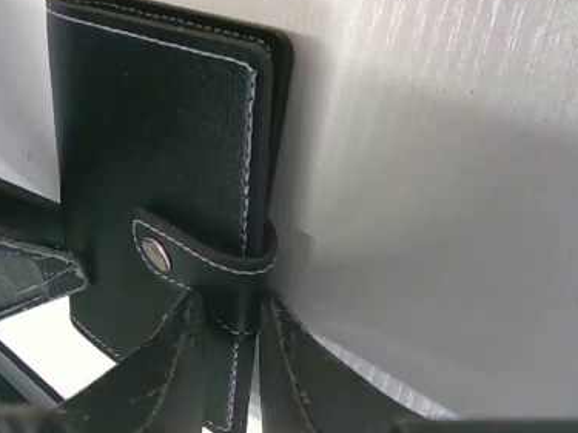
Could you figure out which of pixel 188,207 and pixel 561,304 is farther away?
Looks like pixel 188,207.
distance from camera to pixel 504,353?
That's 11.7 cm.
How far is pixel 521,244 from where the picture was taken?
I'd estimate 11.0 cm.
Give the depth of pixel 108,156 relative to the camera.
Pixel 108,156 sits about 14.4 cm away.
